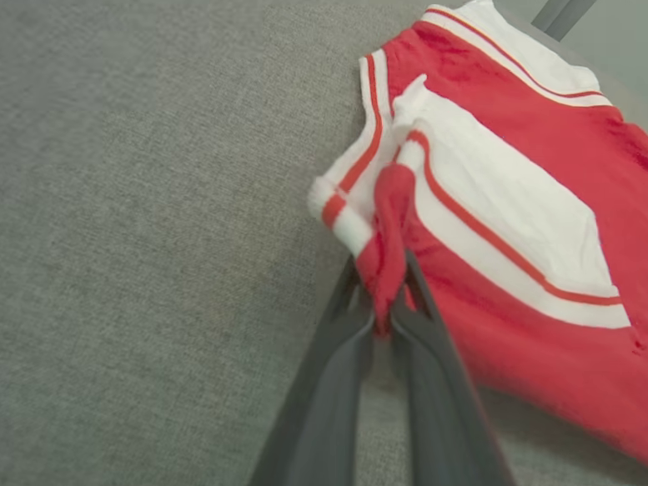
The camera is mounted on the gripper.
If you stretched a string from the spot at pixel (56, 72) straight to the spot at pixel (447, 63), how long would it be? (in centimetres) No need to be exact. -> 20
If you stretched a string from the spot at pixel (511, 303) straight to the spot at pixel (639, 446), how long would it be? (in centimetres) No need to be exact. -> 8
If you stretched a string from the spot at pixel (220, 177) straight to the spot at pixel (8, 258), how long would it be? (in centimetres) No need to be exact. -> 7
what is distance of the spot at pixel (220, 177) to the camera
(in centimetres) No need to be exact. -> 16
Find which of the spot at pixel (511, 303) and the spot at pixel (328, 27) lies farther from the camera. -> spot at pixel (328, 27)
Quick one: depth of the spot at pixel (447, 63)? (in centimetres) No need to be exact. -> 24
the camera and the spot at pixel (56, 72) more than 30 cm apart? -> no
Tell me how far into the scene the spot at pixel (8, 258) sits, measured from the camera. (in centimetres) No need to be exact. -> 13
